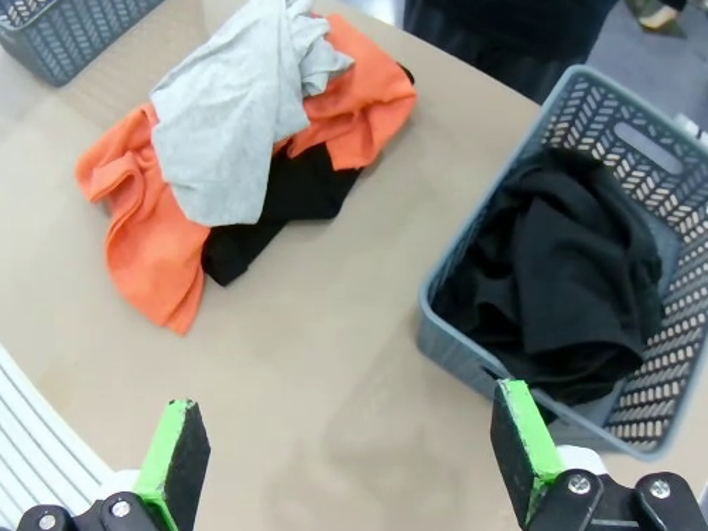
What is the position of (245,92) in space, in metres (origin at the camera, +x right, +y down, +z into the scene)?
(-0.097, -0.153, 0.432)

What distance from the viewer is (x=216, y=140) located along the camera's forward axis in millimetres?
419

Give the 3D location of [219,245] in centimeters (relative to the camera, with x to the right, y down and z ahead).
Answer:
(-12.7, -1.9, 47.5)

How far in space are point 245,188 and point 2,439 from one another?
0.499 metres

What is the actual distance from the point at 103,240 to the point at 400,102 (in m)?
0.340

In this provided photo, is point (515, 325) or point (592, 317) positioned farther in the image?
point (515, 325)

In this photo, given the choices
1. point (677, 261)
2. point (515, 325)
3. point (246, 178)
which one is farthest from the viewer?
point (677, 261)

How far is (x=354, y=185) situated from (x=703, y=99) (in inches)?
79.19

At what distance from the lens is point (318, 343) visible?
465mm

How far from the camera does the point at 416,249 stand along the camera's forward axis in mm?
500

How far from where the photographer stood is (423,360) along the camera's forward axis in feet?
1.508

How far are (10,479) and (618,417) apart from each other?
2.375ft

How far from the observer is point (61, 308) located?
0.473m

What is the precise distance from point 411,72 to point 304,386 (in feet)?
1.162

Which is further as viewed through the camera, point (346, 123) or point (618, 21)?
point (618, 21)

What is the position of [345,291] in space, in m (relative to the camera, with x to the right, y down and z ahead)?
(-0.008, 0.025, 0.484)

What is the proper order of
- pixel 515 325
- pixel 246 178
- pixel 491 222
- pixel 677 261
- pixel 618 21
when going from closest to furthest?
pixel 515 325 < pixel 491 222 < pixel 246 178 < pixel 677 261 < pixel 618 21

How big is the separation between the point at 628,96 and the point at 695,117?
175.7 centimetres

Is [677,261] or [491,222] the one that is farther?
[677,261]

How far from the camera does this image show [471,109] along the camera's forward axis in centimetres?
56.5

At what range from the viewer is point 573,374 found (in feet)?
0.997

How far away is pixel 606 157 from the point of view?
1.644 ft

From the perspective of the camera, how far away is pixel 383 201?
0.519m
